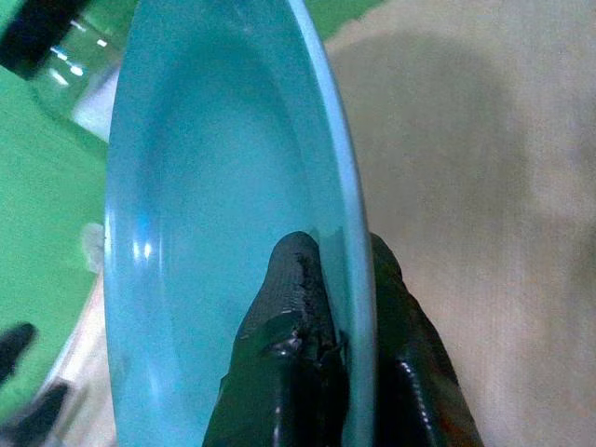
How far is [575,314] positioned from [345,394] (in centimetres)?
8.3

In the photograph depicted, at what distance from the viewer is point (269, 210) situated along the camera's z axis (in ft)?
0.38

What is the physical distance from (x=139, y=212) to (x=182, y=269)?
0.05 m

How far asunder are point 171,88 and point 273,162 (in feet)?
0.26

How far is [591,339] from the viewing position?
100 millimetres

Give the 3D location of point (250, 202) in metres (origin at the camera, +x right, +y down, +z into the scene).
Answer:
(-0.016, -0.006, 0.124)

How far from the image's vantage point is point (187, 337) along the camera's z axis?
180mm

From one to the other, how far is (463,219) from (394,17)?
166 millimetres

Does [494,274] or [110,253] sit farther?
[110,253]

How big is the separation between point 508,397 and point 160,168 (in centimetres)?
17.4

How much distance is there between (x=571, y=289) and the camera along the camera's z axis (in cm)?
10.8

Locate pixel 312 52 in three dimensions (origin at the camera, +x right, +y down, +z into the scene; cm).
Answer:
(0.2, -2.7, 6.1)

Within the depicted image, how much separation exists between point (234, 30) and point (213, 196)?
6.3 centimetres

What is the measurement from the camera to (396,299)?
6.6 centimetres

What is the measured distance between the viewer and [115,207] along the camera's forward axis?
205 mm

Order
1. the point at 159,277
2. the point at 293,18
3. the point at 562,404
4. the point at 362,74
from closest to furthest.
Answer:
1. the point at 293,18
2. the point at 562,404
3. the point at 159,277
4. the point at 362,74

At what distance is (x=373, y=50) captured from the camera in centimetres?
24.9

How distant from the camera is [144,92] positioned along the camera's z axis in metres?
0.17

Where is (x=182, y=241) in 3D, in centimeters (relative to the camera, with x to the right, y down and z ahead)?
(-5.5, 1.0, 18.3)

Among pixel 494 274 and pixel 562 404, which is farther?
pixel 494 274

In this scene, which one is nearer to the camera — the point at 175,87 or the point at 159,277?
the point at 175,87

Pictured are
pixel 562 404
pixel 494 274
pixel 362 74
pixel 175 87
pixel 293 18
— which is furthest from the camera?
pixel 362 74

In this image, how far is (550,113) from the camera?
0.470 ft
